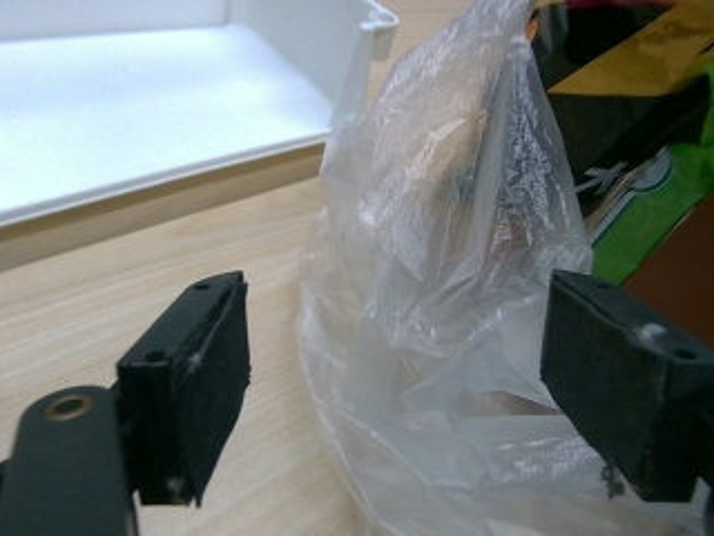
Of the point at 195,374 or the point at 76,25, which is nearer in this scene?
the point at 195,374

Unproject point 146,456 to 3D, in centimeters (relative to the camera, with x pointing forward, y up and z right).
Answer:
(6.9, -2.7, -3.0)

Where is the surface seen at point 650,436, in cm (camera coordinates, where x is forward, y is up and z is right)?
(6.6, -2.3, 4.0)

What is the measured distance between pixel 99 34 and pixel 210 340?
14.81 inches

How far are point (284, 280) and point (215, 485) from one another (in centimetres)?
10.4

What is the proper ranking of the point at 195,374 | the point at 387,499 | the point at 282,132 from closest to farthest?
the point at 195,374 < the point at 387,499 < the point at 282,132

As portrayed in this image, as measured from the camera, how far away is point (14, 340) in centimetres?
19.6

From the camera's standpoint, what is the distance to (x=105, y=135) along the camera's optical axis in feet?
0.946

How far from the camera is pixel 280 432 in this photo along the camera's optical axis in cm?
19.5

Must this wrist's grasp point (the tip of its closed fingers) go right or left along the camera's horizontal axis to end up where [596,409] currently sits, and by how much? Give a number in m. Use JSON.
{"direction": "right", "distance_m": 0.029}

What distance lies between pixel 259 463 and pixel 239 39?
34.9cm

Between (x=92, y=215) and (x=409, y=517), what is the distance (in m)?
0.207

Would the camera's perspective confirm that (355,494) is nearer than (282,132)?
Yes

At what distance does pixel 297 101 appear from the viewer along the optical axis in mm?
358

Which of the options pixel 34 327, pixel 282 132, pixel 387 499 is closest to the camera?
pixel 387 499

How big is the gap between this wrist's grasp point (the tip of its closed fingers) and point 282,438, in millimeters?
108

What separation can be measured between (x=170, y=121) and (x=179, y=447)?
0.935ft

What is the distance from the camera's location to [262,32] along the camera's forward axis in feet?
1.329

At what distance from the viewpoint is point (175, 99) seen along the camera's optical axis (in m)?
0.328

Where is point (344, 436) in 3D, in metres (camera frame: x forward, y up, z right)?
(0.187, -0.065, -0.005)

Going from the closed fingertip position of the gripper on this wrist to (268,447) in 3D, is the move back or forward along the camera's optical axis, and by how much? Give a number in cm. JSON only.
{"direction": "forward", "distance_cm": 7.6}

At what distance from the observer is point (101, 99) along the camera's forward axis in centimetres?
31.0

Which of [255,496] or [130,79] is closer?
[255,496]

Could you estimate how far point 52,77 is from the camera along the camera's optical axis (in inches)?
12.33

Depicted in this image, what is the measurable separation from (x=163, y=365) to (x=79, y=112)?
0.959 feet

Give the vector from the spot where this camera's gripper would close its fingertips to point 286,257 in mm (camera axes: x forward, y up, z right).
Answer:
(145, 13, -47)

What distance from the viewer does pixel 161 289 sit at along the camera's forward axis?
0.227 meters
